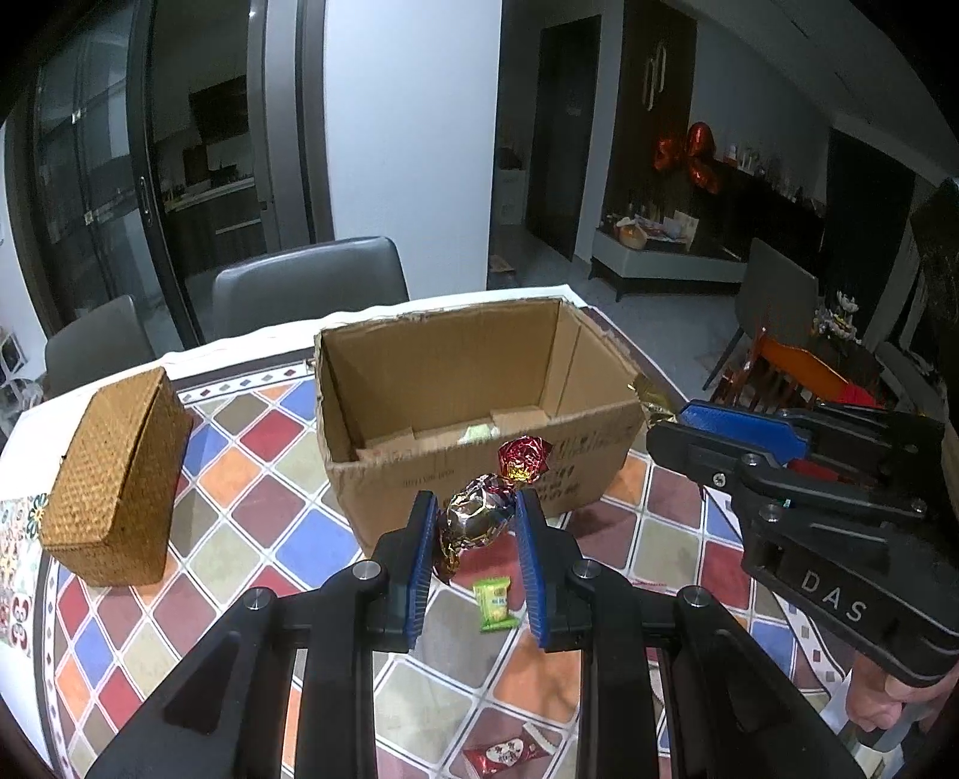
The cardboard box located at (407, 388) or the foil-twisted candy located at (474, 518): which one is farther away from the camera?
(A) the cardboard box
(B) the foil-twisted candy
A
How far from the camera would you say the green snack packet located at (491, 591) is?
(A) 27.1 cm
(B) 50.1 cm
A
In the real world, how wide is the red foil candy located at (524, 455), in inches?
0.7 in.
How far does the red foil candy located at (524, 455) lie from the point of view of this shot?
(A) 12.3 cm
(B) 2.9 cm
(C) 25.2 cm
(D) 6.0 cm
A
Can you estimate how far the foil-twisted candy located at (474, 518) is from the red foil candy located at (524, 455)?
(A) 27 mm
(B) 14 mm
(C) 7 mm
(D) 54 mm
A
